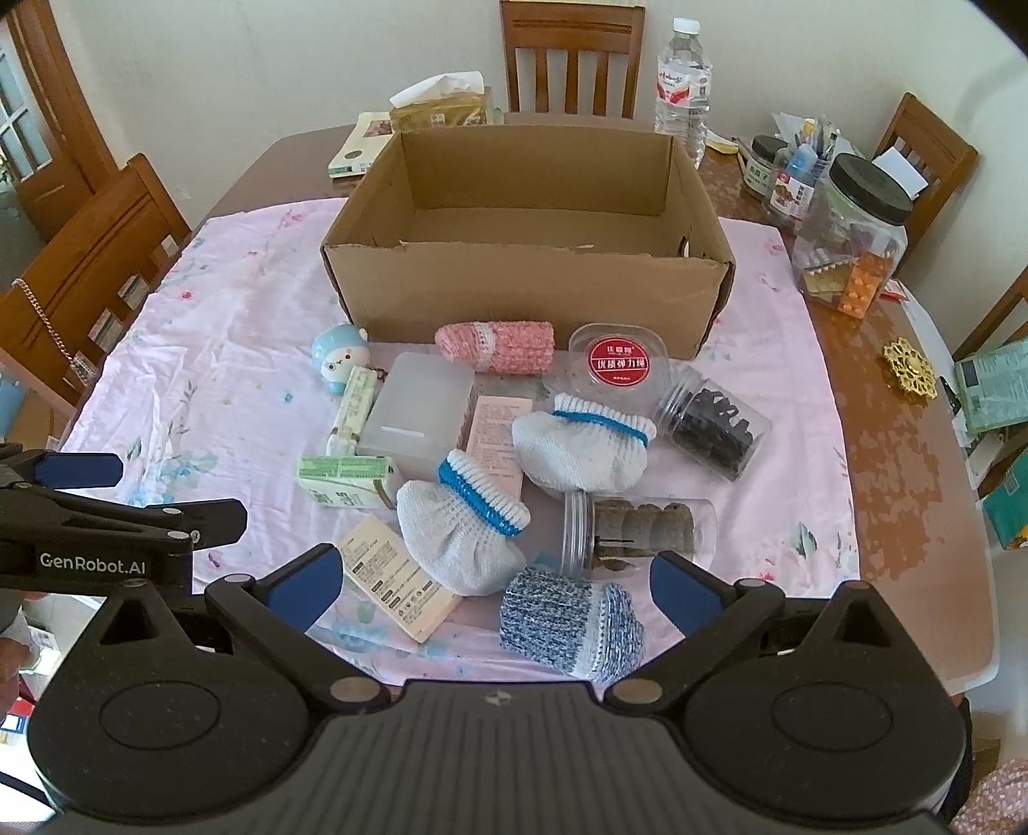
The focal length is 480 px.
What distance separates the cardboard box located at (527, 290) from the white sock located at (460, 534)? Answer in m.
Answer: Roughly 0.17 m
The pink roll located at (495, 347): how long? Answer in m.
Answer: Roughly 0.08 m
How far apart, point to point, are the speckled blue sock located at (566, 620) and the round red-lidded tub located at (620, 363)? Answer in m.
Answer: Roughly 0.18 m
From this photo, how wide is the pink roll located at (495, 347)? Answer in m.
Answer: Roughly 0.04 m
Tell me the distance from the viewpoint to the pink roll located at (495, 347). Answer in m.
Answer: Roughly 0.32 m
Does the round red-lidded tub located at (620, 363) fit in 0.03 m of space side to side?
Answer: No
